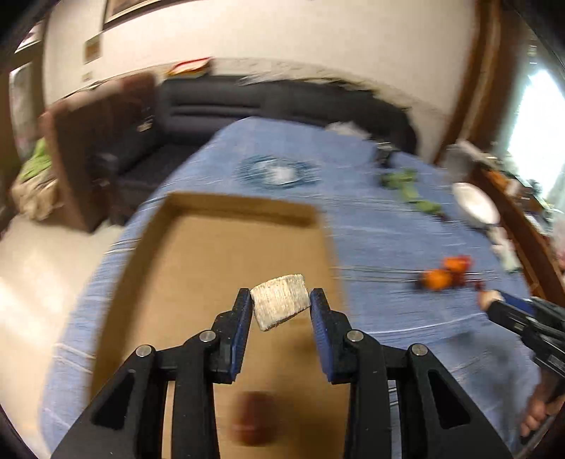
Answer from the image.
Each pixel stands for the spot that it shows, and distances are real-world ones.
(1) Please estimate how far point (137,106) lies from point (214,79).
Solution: 57.8 cm
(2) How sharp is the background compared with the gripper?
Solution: Much blurrier
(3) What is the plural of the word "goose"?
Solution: The plural of "goose" is "geese".
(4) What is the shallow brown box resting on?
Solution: It is resting on the table with the blue covering.
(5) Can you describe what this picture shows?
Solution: A black gripper holds a small pale piece of something above a table with a blue covering, in a room with sofas behind it.
